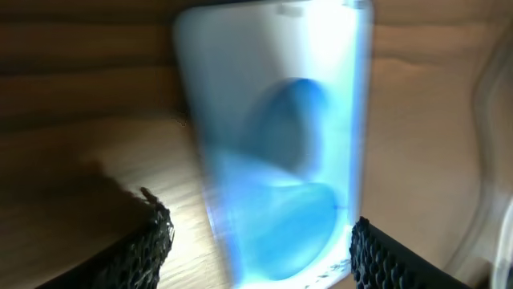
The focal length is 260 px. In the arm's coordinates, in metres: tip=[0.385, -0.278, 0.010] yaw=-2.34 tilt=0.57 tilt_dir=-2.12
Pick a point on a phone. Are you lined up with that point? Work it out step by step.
Phone: at (273, 54)
Where the gripper would land: (233, 212)
Error right in the image ≈ 0.017 m
Error up in the image ≈ 0.063 m
Image right, in the arm's axes = (cos(yaw), sin(yaw)) = (cos(-2.34), sin(-2.34)) = (-0.696, -0.718)
Image up, in the arm's axes = (-sin(yaw), cos(yaw)) = (0.718, -0.696)
Move = error right × image right + error up × image up = 0.017 × (-0.696, -0.718) + 0.063 × (0.718, -0.696) = (0.033, -0.056) m
New position = tip + move = (0.385, -0.278) + (0.033, -0.056) = (0.418, -0.334) m
Distance to move = √(0.033² + (-0.056)²) = 0.065 m
Lined up (within 0.02 m)? 0.065 ≥ 0.02, so no
